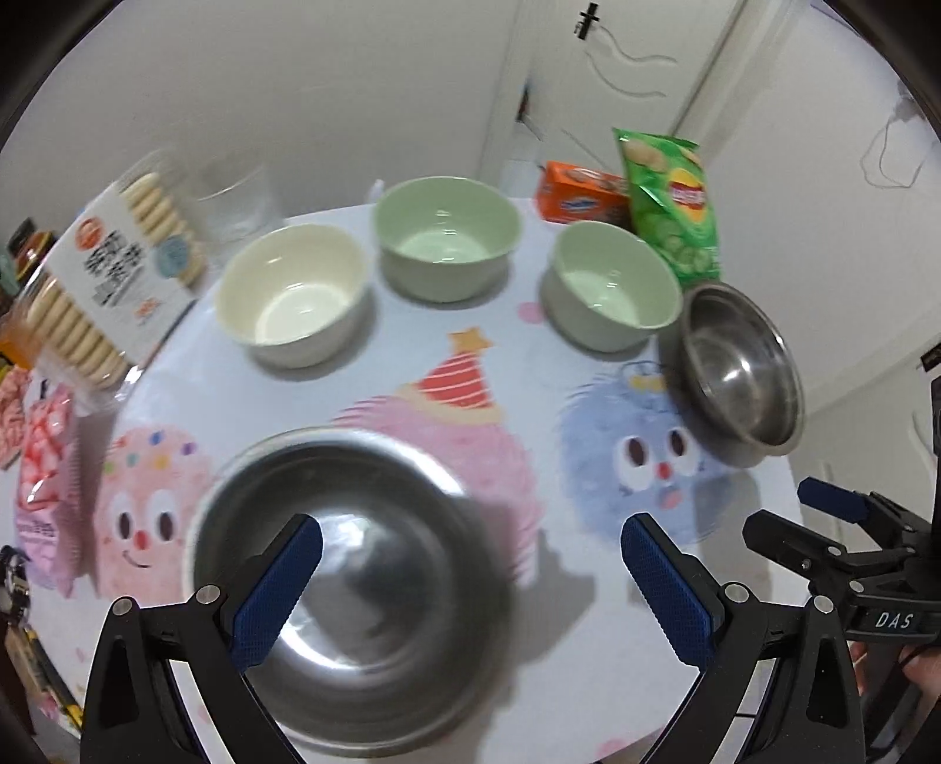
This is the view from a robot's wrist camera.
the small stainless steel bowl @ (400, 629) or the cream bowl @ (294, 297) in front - the small stainless steel bowl
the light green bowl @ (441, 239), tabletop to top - 6 cm
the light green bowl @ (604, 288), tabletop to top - 6 cm
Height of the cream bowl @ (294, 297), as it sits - 6 cm
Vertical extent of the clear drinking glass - 11 cm
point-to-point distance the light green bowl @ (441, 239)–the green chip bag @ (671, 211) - 23 cm
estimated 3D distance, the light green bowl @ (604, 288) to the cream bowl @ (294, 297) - 29 cm
